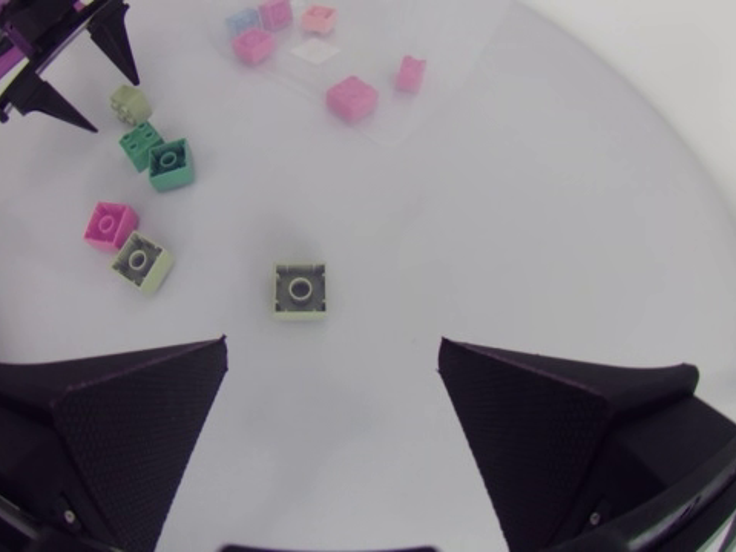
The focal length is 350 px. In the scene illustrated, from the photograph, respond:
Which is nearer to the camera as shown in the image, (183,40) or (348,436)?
(348,436)

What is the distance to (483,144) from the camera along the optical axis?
0.940 feet

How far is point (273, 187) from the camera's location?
0.792 ft

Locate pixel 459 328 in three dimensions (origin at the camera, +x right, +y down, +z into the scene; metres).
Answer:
(0.061, 0.035, 0.226)

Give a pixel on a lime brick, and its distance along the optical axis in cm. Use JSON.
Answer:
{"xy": [298, 289], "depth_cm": 21.2}

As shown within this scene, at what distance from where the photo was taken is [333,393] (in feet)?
0.661

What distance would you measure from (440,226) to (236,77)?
0.236 meters

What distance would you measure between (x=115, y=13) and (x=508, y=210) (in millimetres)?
376

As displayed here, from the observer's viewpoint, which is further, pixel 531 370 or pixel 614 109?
pixel 614 109

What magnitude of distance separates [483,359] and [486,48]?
42.2 cm

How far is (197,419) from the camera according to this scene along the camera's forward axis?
8.7cm

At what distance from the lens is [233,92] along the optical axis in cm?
27.0

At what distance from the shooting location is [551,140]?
30.8 cm

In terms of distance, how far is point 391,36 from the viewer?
330 mm

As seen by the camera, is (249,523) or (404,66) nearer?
(249,523)

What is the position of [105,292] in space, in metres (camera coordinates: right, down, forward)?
(-0.185, 0.014, 0.196)

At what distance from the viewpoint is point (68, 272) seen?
0.640ft

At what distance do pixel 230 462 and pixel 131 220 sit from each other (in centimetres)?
17.8
